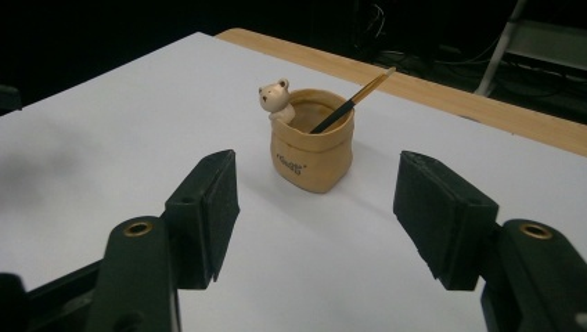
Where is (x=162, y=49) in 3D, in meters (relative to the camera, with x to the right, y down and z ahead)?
(-0.260, -0.233, 0.598)

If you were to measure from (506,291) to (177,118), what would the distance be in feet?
1.397

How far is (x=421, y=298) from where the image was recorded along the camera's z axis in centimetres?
22.6

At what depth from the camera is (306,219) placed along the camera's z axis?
286 millimetres

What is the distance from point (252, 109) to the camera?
425 millimetres

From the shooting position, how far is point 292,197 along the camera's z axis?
30.7 cm

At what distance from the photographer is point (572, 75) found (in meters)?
1.661

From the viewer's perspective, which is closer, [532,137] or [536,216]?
[536,216]

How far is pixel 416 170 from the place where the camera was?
9.0 centimetres

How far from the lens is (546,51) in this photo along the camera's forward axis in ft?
4.319

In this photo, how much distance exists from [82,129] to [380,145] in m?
0.404

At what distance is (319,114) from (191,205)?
259 mm

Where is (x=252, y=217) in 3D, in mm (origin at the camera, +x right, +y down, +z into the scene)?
(-39, 50, 292)

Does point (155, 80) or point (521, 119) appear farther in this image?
point (155, 80)

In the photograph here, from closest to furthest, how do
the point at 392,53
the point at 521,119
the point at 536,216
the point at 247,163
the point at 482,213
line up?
the point at 482,213 < the point at 536,216 < the point at 247,163 < the point at 521,119 < the point at 392,53

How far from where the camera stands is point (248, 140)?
1.239 feet

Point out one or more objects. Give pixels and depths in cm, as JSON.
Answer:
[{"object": "thin dark brush", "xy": [352, 101], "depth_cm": 26.7}, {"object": "pot", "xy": [313, 150], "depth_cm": 26.2}]

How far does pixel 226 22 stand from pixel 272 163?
0.916 metres
